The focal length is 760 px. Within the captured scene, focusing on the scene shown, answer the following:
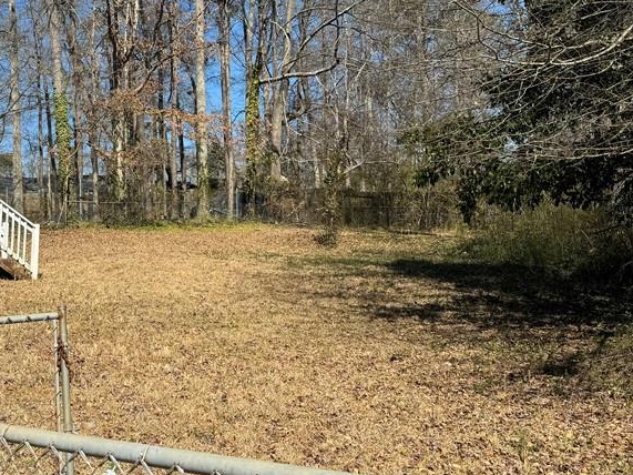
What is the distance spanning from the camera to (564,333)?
8.31 meters

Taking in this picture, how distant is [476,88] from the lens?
6452mm

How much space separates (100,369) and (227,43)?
870 inches

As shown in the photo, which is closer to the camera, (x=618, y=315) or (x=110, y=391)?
(x=110, y=391)

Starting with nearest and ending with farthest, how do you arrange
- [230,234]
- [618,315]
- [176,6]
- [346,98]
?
[618,315], [230,234], [176,6], [346,98]

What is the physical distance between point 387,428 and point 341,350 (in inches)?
94.6

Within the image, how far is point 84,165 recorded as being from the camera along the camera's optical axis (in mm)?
26253

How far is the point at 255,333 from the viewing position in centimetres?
831

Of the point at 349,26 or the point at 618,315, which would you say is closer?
the point at 618,315

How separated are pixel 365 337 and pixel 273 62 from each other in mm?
21724

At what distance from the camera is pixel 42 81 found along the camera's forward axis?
28.6 m

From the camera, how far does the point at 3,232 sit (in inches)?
472

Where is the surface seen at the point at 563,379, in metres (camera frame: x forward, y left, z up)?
(6.51, -1.98, -1.13)

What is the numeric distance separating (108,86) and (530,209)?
51.7ft

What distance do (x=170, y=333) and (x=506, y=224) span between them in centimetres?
983

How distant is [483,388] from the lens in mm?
6259

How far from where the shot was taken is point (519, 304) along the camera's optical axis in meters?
10.2

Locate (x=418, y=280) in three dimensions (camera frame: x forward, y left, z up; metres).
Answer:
(12.89, -1.65, -0.68)

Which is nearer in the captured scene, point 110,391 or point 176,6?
point 110,391

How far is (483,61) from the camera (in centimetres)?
627

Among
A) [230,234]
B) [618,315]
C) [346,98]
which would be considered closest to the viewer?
[618,315]

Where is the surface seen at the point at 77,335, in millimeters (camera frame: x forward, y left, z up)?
(7920, 2515, -1029)

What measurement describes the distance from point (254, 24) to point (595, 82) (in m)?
21.8
